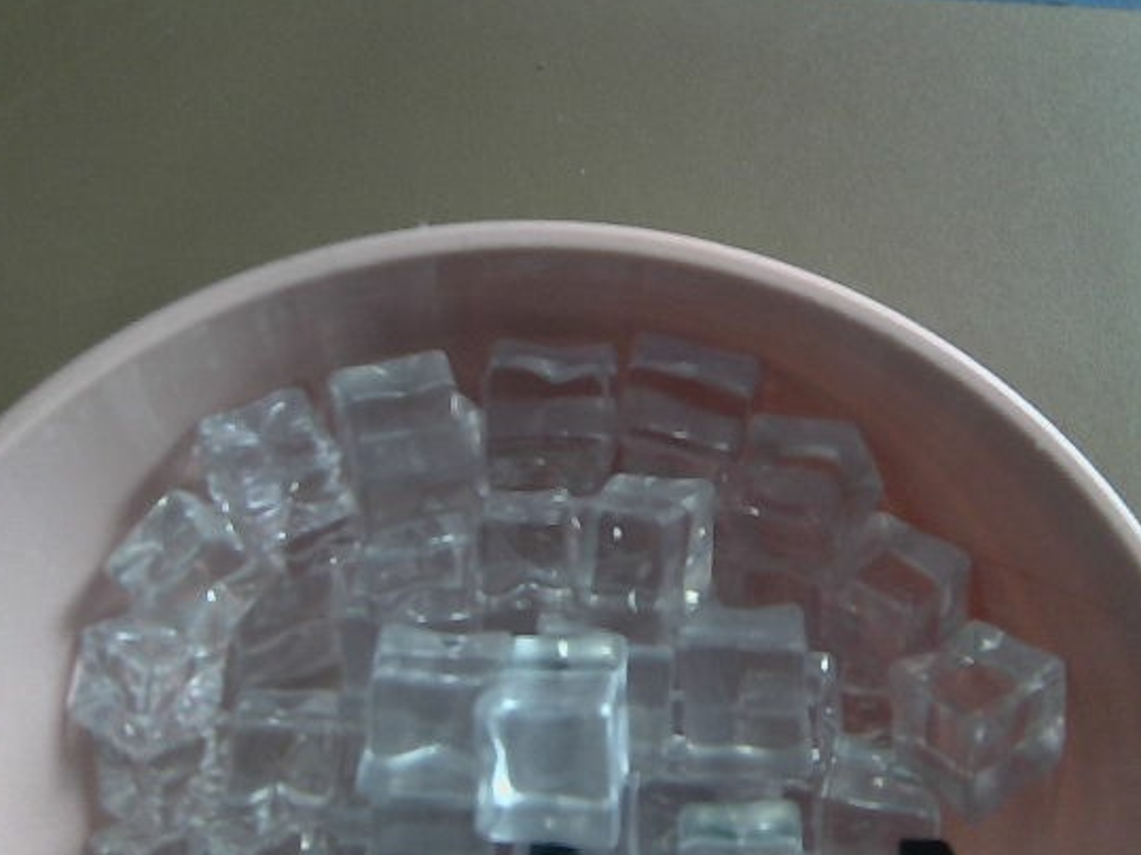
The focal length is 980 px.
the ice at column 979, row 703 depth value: 17.1 centimeters.
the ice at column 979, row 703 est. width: 3.3 centimeters.
